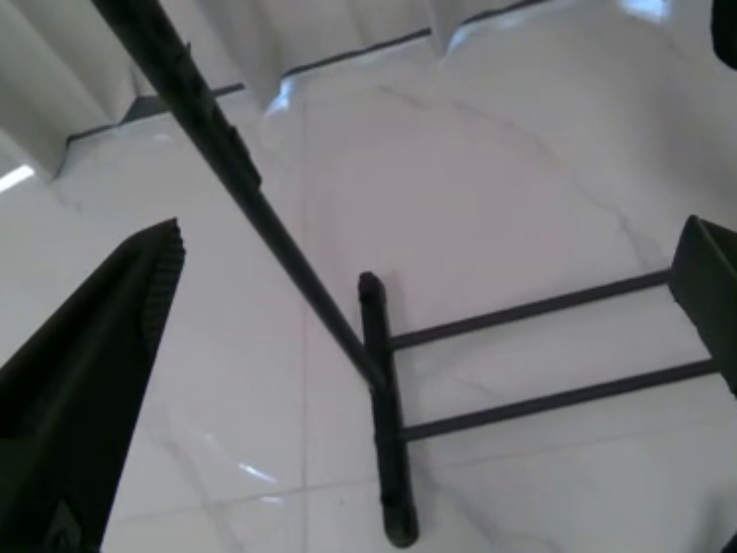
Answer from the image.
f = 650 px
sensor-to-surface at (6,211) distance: 139.9 centimeters
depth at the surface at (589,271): 94.5 centimeters
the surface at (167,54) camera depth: 46.6 centimeters
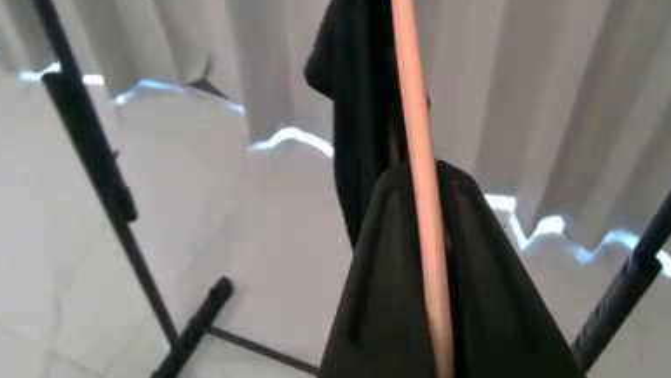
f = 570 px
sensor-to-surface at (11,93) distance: 183.4 centimeters
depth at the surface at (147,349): 127.4 centimeters
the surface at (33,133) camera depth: 171.8 centimeters
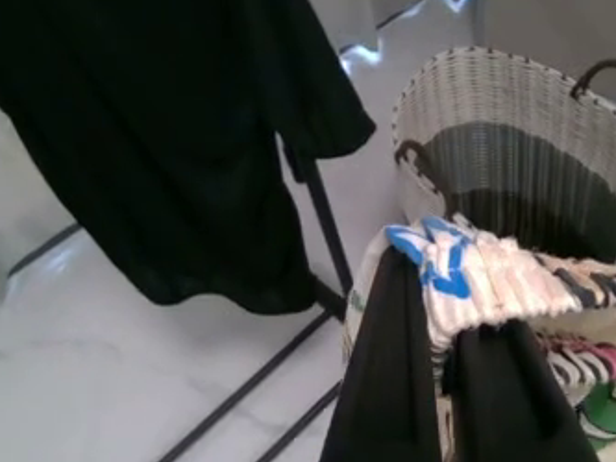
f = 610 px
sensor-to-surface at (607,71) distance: 145.7 centimeters
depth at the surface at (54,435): 123.3 centimeters
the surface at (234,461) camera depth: 110.7 centimeters
